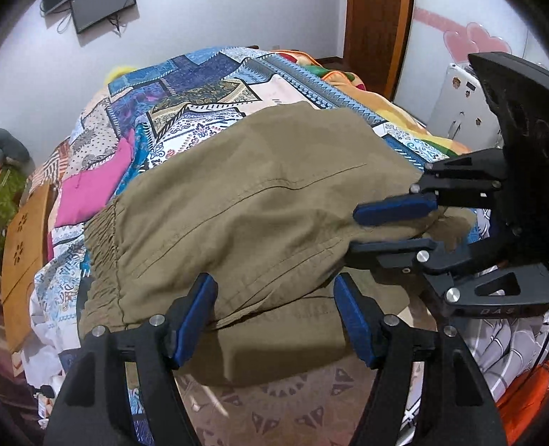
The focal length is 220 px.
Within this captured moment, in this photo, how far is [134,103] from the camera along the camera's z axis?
46.9 cm

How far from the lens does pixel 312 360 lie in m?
0.09

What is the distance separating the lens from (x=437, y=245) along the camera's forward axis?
0.09 m

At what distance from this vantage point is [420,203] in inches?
4.58

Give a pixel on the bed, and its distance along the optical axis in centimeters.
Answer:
[210, 85], 39.7 centimeters

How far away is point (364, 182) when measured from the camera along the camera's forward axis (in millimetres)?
157

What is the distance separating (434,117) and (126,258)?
1202mm

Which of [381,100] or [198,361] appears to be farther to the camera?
[381,100]

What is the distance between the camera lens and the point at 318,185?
0.15m

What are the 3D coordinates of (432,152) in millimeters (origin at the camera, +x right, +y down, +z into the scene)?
(262, -116, 277)

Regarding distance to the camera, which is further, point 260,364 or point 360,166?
point 360,166

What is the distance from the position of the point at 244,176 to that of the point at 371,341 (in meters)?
0.12

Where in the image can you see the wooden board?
(24, 248)

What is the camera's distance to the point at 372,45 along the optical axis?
1.42m

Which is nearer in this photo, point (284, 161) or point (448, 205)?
point (448, 205)

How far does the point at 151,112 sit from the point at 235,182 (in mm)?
392

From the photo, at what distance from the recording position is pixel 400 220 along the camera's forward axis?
0.13m

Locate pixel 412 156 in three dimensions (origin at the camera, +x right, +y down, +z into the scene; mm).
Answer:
(218, -105, 284)

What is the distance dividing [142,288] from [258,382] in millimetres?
85
